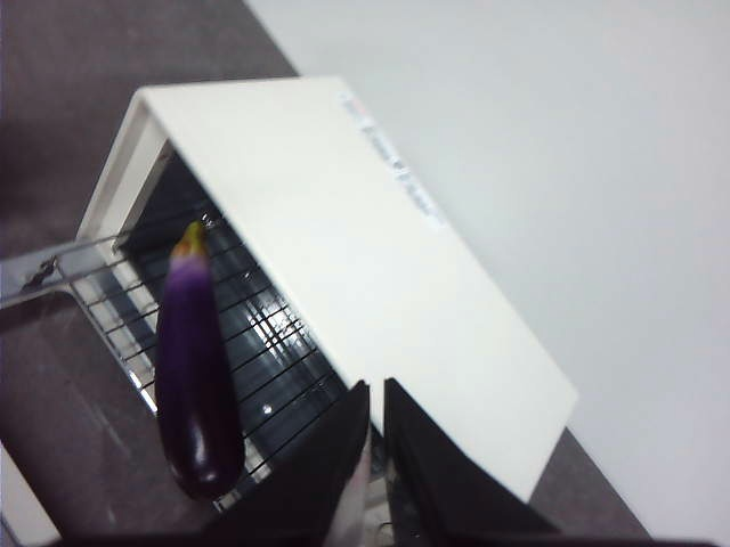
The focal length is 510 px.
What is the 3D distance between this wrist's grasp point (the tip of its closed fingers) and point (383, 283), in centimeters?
24.5

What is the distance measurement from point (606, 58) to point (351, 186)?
1.149ft

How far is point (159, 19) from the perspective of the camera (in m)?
0.70

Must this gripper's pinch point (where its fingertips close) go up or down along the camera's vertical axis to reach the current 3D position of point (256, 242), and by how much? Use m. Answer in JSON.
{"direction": "up", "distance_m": 0.048}

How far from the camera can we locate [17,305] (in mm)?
405

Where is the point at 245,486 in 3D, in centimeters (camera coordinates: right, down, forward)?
(-10.2, 17.0, 41.0)

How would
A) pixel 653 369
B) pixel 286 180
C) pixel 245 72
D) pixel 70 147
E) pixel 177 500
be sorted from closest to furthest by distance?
pixel 286 180
pixel 177 500
pixel 70 147
pixel 653 369
pixel 245 72

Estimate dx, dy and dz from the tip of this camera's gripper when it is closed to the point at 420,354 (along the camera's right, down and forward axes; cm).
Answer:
(3.0, 2.7, 22.5)

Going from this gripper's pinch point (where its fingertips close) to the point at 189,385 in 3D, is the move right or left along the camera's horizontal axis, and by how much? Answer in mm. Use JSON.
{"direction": "left", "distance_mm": 122}

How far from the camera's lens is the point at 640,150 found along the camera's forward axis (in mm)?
574

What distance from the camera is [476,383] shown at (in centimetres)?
36.7

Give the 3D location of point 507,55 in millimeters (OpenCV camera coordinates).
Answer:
(159, -260, 618)

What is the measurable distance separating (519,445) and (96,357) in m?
0.34

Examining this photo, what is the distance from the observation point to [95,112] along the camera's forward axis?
55.6 centimetres

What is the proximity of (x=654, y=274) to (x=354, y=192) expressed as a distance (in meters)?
0.41

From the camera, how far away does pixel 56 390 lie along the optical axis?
1.278ft

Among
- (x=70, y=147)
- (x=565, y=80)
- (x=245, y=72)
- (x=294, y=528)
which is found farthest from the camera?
(x=245, y=72)

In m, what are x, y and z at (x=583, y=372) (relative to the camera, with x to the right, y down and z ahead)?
(0.285, 0.137, 0.703)

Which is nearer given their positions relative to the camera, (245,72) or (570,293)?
(570,293)

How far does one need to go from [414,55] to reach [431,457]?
0.68 metres

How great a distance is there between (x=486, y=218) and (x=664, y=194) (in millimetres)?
213

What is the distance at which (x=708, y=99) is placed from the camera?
1.715ft

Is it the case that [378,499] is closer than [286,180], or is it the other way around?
[378,499]

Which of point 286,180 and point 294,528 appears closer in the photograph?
point 294,528

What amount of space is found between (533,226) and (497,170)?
0.09 meters

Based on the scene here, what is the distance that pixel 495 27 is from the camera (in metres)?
0.62

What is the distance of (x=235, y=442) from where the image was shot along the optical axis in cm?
34.5
